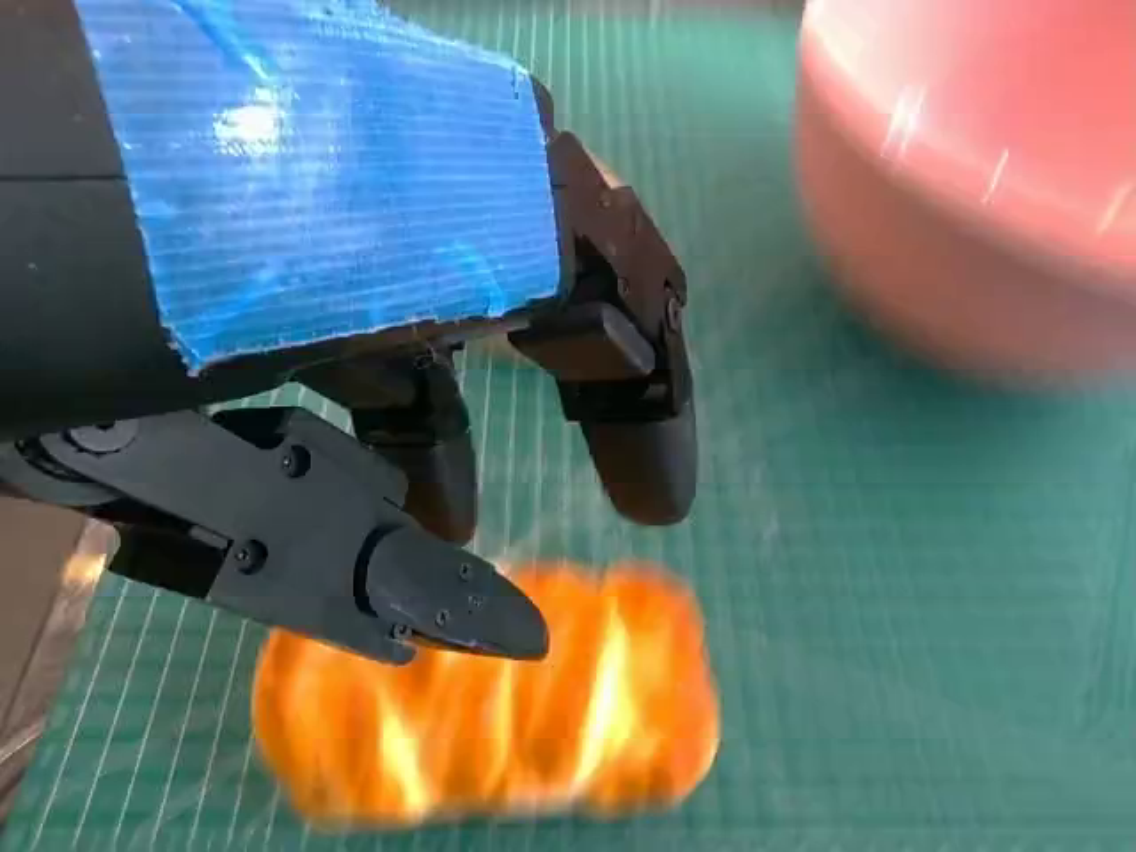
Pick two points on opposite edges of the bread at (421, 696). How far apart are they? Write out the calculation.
True size ≈ 10.9 cm
Edge pixels: (253, 706), (712, 681)
Size in the image = √((712 - 253)² + (706 - 681)²) = 460 px
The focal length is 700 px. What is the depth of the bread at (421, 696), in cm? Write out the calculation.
Depth = focal length × true size / size in the image = 700 × 10.9 / 460 = 16.6 cm
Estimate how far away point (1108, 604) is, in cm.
21.7
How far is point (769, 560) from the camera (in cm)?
22.2
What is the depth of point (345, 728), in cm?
15.5
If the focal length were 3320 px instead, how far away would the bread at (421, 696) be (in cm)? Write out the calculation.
Depth = focal length × true size / size in the image = 3320 × 10.9 / 460 = 78.7 cm
